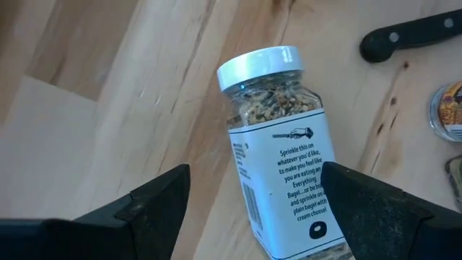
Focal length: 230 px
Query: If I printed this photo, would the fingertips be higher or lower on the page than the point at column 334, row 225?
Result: The fingertips are higher in the photo.
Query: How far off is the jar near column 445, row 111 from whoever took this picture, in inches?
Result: Depth: 5.8 in.
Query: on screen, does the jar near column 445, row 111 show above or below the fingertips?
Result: In the image, the jar near column 445, row 111 is above the fingertips.
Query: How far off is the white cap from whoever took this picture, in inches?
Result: Depth: 4.1 in.
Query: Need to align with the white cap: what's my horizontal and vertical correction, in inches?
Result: About 0.3 in right and 2.0 in up.
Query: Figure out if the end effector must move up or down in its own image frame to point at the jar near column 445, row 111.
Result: Nudge it up.
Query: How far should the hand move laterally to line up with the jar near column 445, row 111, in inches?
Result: Best guess: 4.9 in right.
